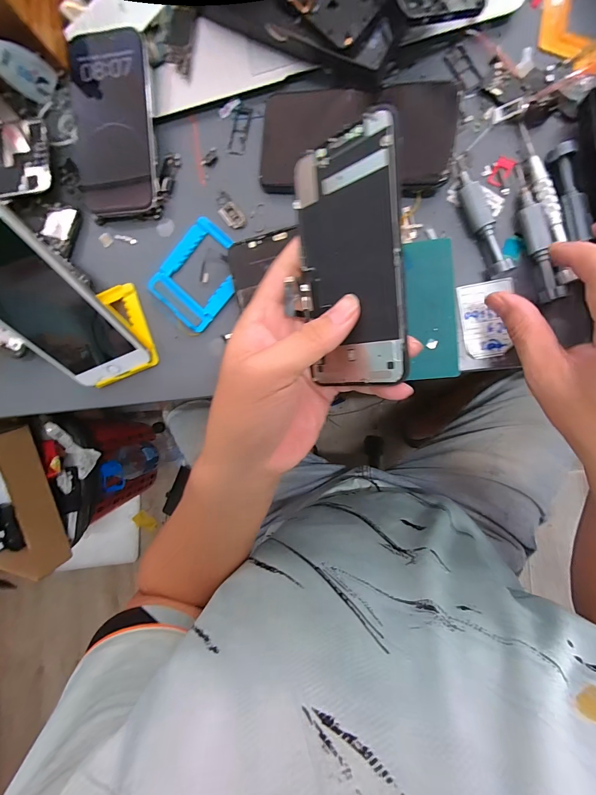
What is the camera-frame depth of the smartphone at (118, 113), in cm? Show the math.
Edges: (105, 32), (120, 219)
Real size parallel to the image plane ≈ 16.6 cm
Size in the image = √((120 − 105)² + (219 − 32)²) = 188 px
Focal length ≈ 340 px
Depth = focal length × real size ÷ size in the image = 340 × 16.6 ÷ 188 = 30.0 cm
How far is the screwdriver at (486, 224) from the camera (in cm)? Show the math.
Edges: (459, 169), (503, 277)
Real size parallel to the image plane ≈ 8.9 cm
Size in the image = √((503 − 459)² + (277 − 169)²) = 117 px
Depth = focal length × real size ÷ size in the image = 340 × 8.9 ÷ 117 = 25.9 cm
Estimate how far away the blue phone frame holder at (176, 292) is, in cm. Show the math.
Edges: (232, 239), (171, 312)
Real size parallel to the image plane ≈ 8.6 cm
Size in the image = √((232 − 171)² + (312 − 239)²) = 95 px
Depth = focal length × real size ÷ size in the image = 340 × 8.6 ÷ 95 = 30.8 cm
